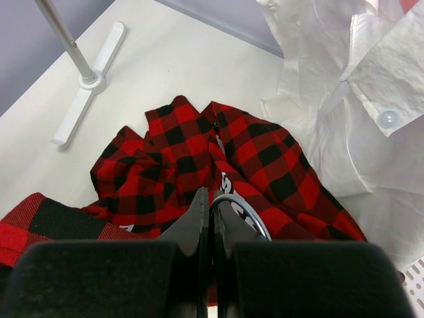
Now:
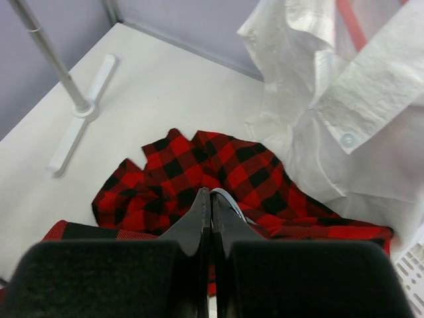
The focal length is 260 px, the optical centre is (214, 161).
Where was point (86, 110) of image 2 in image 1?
[93, 81]
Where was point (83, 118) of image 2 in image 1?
[90, 90]
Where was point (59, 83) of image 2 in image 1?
[65, 53]
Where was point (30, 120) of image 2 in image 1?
[35, 90]
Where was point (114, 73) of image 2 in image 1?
[123, 43]
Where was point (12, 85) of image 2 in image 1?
[15, 52]
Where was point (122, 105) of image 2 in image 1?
[131, 77]
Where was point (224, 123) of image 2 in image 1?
[238, 100]
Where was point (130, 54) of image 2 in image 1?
[140, 23]
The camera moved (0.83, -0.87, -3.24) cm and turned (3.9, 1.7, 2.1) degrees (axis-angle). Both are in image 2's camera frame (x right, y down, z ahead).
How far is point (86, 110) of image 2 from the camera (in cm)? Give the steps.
Match in image 1: (93, 81)
Lens distortion: small
Corrected for the turn = (93, 81) rotated by (-3.9, -1.7, -2.1) degrees = (83, 104)
Disparity in y = 104 - 110 = -6 px, too small to triangulate
Depth ≈ 63.8 cm
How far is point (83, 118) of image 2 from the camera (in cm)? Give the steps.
Match in image 1: (90, 90)
Lens distortion: small
Corrected for the turn = (90, 90) rotated by (-3.9, -1.7, -2.1) degrees = (80, 112)
Disparity in y = 112 - 118 = -6 px, too small to triangulate
Depth ≈ 63.5 cm
